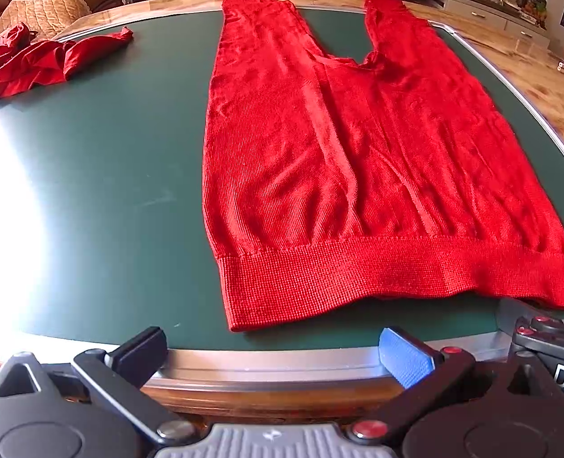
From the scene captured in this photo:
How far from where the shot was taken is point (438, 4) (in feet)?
5.221

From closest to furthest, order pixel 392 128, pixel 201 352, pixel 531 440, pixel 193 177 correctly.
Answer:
1. pixel 531 440
2. pixel 201 352
3. pixel 193 177
4. pixel 392 128

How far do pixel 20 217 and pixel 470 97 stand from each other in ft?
1.463

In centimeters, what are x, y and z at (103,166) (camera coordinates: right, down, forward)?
(-13.6, -5.0, 22.7)

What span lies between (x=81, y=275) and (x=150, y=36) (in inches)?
15.71

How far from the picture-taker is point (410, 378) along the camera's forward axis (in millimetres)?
103

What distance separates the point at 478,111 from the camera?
0.293 metres

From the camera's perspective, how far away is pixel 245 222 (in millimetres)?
188

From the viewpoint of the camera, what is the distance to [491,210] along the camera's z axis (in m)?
0.198

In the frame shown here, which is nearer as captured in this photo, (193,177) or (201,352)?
(201,352)

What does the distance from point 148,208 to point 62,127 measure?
171mm

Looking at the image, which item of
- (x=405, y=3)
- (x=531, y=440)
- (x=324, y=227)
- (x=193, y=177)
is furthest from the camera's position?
(x=405, y=3)

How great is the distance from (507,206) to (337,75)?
199 mm

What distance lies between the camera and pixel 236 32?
391 millimetres

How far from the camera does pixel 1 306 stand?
15.3cm

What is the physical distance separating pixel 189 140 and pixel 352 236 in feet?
0.473

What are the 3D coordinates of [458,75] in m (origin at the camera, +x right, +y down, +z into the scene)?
(0.219, -0.194, 0.344)

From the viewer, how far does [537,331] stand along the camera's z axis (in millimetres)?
97

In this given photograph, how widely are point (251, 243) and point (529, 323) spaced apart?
145 millimetres

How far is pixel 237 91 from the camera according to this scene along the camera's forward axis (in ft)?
0.930

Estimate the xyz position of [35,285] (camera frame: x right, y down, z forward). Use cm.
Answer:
(-15.3, 3.2, 16.4)

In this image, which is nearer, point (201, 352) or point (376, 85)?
point (201, 352)

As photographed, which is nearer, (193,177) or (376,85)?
(193,177)
